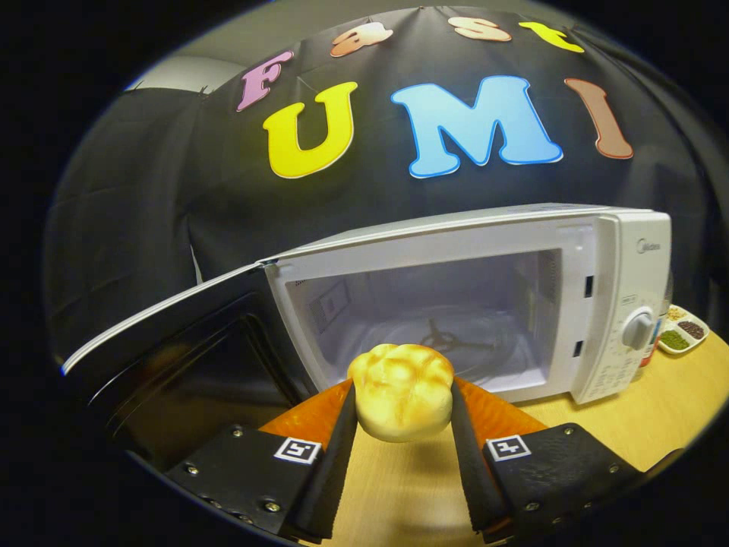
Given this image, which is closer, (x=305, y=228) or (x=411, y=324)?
(x=411, y=324)

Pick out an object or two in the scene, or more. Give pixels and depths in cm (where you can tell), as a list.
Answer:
- turntable hub (443, 338): 34.4 cm
- wooden table (671, 410)
- orange plate (500, 414): 7.7 cm
- control knob (637, 328)
- pale yellow bread bun (402, 391): 10.9 cm
- white microwave (595, 304): 14.1 cm

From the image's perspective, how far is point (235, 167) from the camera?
2.062ft

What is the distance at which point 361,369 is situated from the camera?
0.13 meters

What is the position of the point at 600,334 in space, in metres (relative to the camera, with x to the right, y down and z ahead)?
(0.198, 0.059, 0.134)

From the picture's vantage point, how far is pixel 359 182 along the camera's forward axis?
52.4cm

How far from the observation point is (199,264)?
76.8cm

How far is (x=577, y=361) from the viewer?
166 millimetres

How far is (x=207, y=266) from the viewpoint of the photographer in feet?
2.49

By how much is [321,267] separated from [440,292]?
0.981 ft

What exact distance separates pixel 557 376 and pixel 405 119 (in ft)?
1.94

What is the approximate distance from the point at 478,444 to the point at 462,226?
148 mm

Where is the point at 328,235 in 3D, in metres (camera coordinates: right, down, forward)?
(-0.089, -0.104, 0.592)

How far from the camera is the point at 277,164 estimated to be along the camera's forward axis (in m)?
0.58

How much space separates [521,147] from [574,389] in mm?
493

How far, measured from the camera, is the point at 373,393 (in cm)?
11.4

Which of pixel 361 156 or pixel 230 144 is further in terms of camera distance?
pixel 230 144

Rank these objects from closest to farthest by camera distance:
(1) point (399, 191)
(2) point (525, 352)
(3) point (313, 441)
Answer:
(3) point (313, 441)
(2) point (525, 352)
(1) point (399, 191)
